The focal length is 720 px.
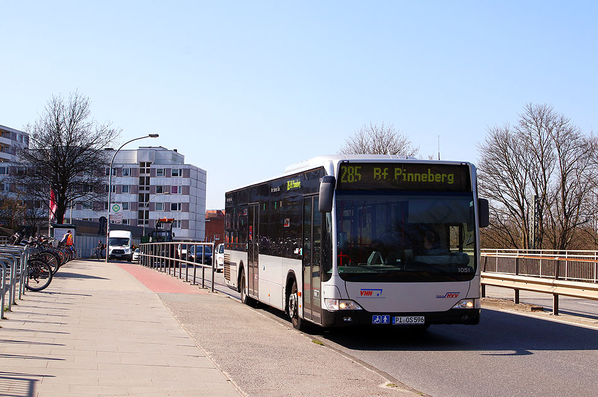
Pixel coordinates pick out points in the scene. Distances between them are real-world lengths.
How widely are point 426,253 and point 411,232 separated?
395 mm

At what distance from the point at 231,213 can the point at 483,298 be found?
7394 mm

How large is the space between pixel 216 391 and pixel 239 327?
560 cm

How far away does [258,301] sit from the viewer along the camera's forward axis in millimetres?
16391

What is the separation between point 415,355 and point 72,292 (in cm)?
1014

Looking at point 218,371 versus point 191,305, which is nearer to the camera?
point 218,371

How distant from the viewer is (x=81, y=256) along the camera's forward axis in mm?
57719

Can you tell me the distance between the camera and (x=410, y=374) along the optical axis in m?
8.59

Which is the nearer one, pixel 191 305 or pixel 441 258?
pixel 441 258

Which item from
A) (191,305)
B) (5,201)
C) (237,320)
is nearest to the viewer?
(237,320)

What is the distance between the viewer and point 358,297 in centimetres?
1052

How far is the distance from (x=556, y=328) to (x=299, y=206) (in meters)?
5.48

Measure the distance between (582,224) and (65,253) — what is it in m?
35.2

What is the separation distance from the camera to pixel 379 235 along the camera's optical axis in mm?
10680

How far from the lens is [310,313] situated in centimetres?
1152

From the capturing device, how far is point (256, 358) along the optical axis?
30.1 ft

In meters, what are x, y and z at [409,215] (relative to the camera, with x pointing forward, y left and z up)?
(10.84, -1.66, -0.26)

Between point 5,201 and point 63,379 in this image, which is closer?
point 63,379

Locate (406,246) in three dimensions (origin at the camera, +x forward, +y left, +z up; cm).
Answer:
(1072, -160, -71)

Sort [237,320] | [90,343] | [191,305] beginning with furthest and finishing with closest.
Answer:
[191,305]
[237,320]
[90,343]

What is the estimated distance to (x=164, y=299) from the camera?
1728cm

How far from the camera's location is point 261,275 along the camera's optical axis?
15.4 metres

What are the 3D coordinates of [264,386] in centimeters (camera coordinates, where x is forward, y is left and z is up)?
(739, 35, -193)
